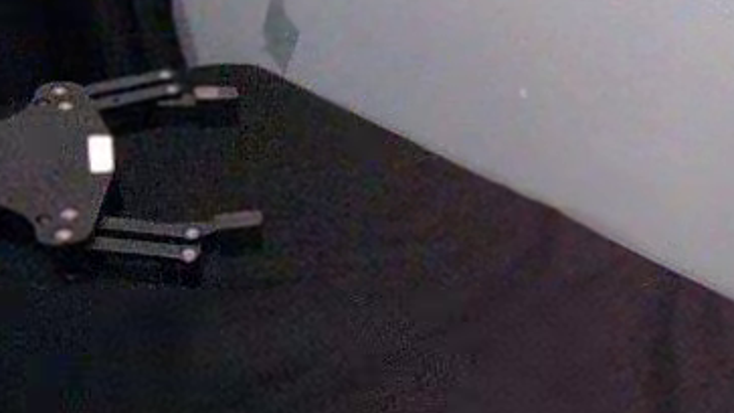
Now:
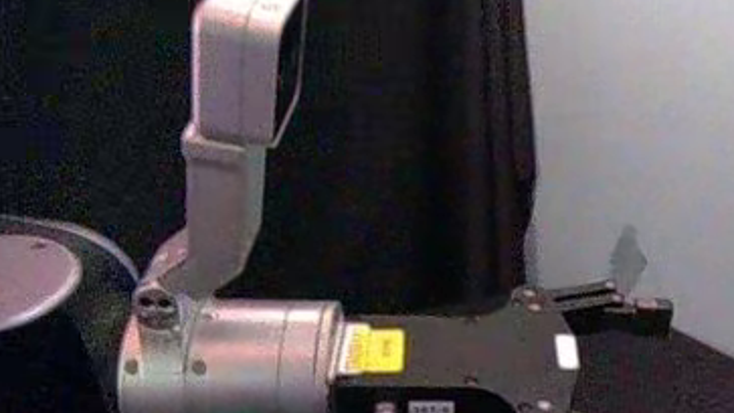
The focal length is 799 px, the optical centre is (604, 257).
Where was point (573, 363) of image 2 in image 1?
[107, 166]
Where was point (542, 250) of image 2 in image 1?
[194, 16]
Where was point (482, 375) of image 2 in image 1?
out of view
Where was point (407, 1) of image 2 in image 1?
out of view
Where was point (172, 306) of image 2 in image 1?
out of view
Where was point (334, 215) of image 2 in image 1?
out of view
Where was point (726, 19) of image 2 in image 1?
out of view
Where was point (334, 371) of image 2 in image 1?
out of view
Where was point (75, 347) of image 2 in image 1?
out of view
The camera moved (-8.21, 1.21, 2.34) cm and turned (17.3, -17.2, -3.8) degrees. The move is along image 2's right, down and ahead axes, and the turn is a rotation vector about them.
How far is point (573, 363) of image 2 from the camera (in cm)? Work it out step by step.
Same point in image 1: (107, 166)
Lens distortion: small
With the camera's turn undone = (107, 166) rotated by (-17.3, 17.2, 3.8) degrees = (392, 385)
Disparity in x = 392 − 573 = -181 px
Pixels from centre = 392 − 604 = -212 px
Depth = (focal length × move right − pixels from centre × move ahead) / disparity = (799 × (-8.21) − (-212) × 2.34) / (-181) = (-6559.79 − (-496.08)) / (-181) = -6063.71 / (-181) = 33.5 cm
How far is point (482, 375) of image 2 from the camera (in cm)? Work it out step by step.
Same point in image 1: out of view, so can't triangulate
Depth by eye ≈ 31.9 cm
